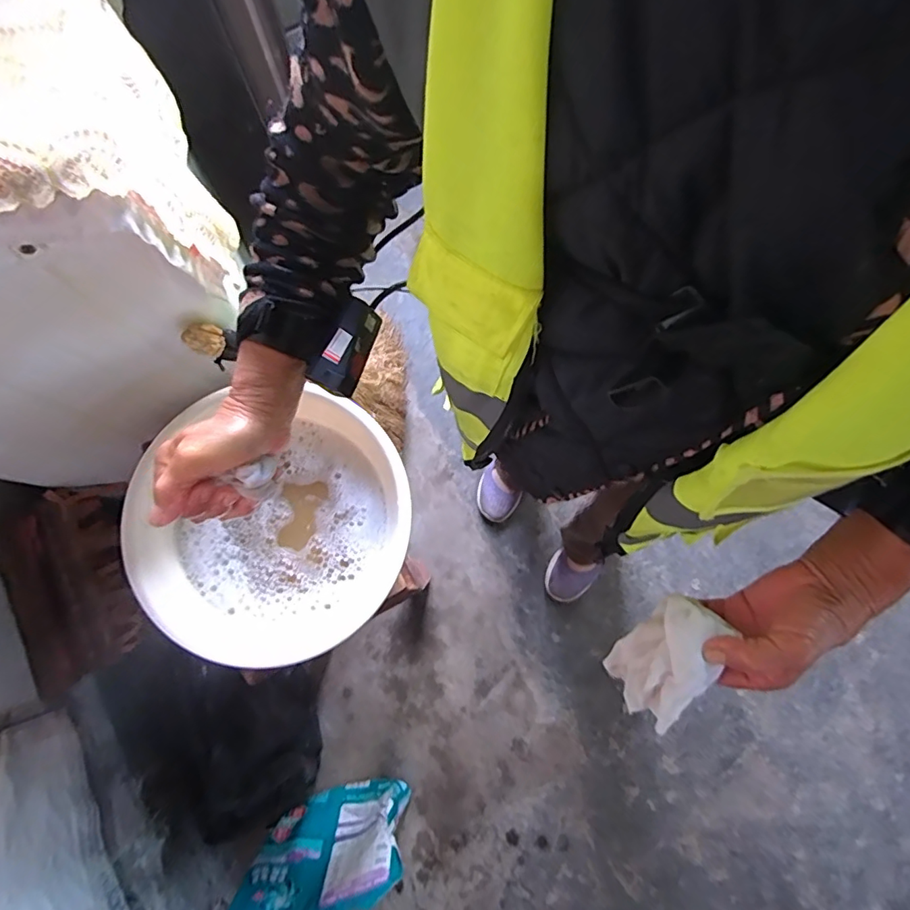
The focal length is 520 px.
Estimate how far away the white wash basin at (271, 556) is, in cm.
64.4
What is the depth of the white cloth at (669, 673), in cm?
38.1
